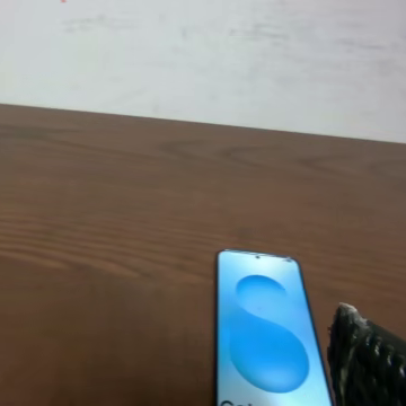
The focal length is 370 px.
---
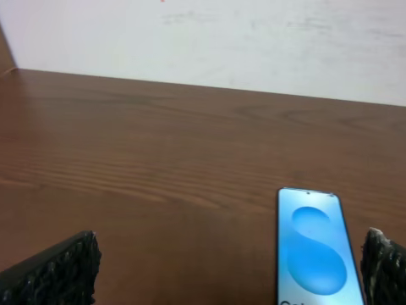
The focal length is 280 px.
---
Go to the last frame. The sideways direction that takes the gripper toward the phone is right.
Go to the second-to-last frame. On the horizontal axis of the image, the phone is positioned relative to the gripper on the right.
